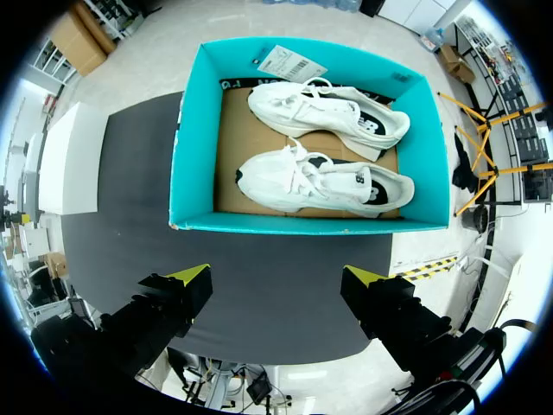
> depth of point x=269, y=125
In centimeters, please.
Point x=269, y=125 sits about 33cm away.
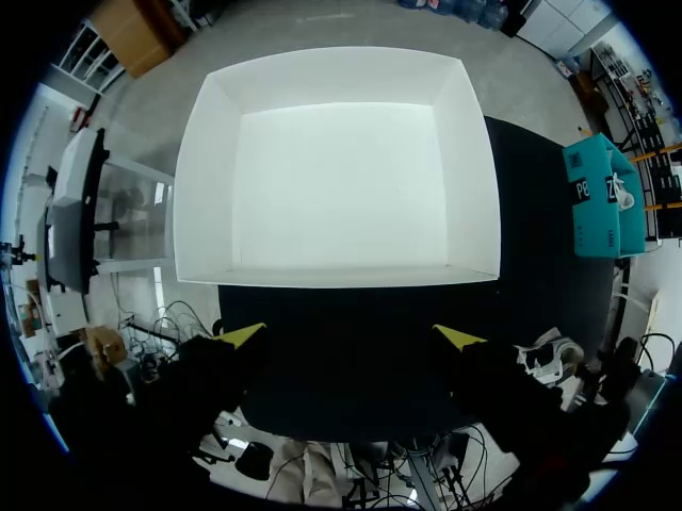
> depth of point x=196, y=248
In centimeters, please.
Point x=196, y=248 sits about 25cm away.
